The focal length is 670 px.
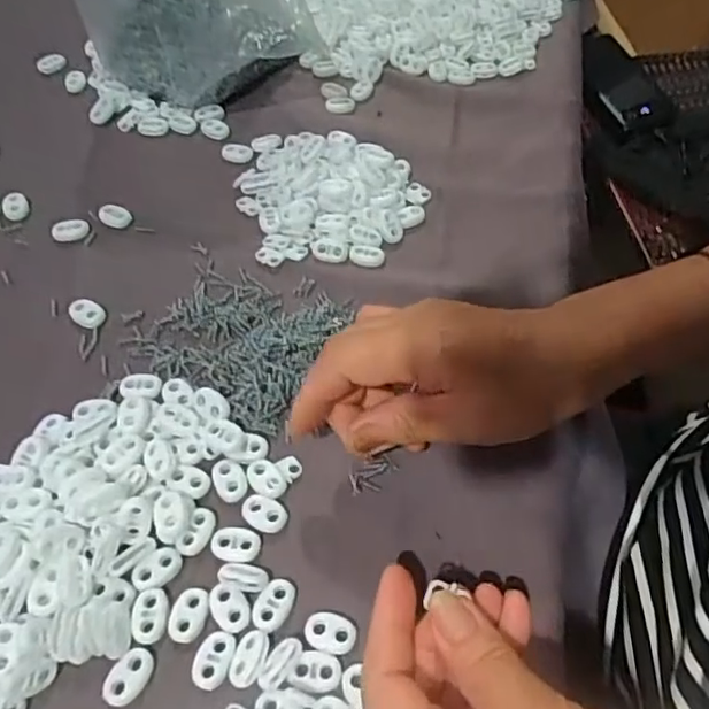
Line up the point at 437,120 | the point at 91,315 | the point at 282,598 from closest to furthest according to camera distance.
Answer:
the point at 282,598 < the point at 91,315 < the point at 437,120

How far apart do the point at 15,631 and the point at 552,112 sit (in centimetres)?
46.7

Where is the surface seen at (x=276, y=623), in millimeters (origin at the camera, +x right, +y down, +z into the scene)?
(-33, 117, 301)

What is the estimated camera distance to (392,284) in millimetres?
408

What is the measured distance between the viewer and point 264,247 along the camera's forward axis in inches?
16.80

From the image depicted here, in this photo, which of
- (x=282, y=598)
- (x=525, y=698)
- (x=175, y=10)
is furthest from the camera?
(x=175, y=10)

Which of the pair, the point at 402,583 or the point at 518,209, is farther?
the point at 518,209

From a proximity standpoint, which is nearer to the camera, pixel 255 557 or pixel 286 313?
pixel 255 557

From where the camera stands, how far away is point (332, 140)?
0.468 meters

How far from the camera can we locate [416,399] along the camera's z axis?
0.300 meters

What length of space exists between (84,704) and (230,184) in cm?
31.2

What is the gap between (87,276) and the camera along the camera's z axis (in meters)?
0.422

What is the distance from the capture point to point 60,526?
31.9 cm

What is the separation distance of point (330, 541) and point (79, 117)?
1.264 feet

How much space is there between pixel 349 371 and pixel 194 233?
19.7 centimetres

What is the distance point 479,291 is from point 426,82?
0.217 meters

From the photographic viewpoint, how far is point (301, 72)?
1.736 feet

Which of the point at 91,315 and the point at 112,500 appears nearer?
the point at 112,500

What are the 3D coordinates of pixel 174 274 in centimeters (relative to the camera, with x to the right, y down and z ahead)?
(-11.1, -5.0, 42.0)

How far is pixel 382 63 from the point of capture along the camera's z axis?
52.7 centimetres

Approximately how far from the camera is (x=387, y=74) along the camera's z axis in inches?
20.68

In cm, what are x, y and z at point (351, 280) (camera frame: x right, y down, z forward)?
(-0.2, -4.5, 41.0)

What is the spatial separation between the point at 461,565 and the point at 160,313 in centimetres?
22.1
